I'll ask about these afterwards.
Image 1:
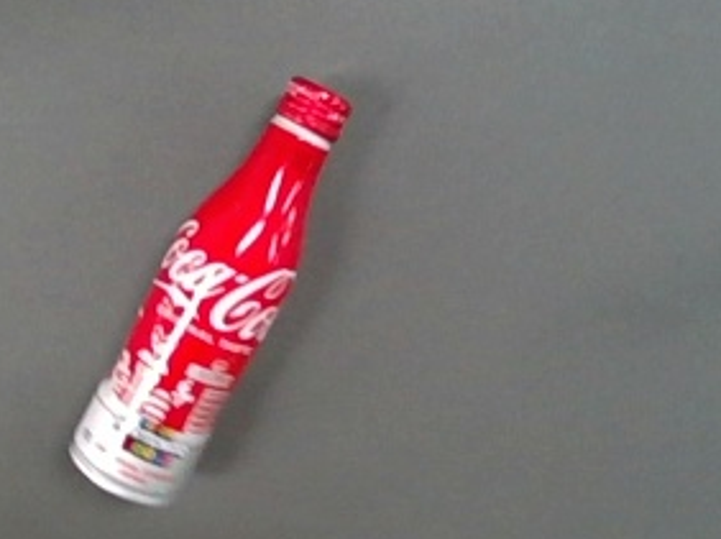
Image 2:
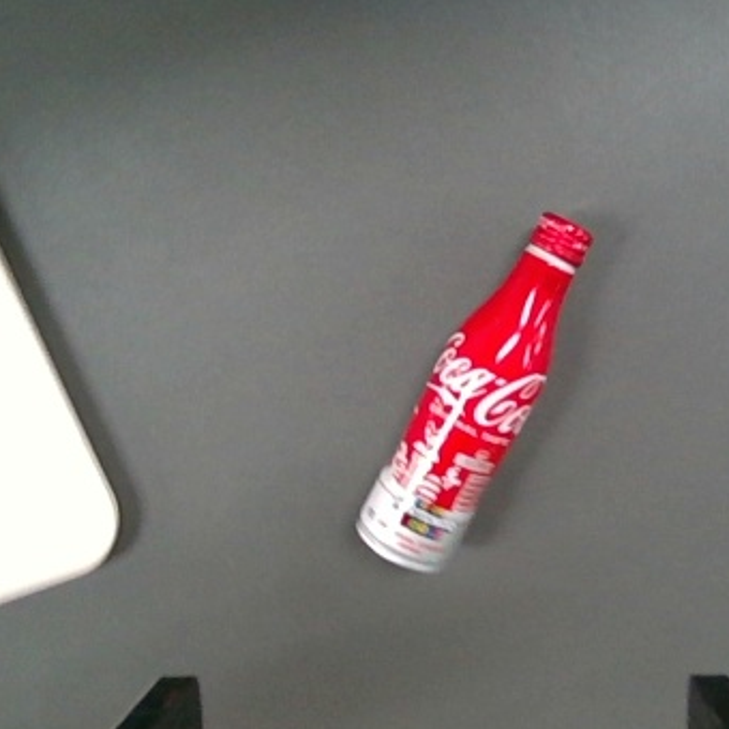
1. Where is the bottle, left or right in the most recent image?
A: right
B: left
A
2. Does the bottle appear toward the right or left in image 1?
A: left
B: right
A
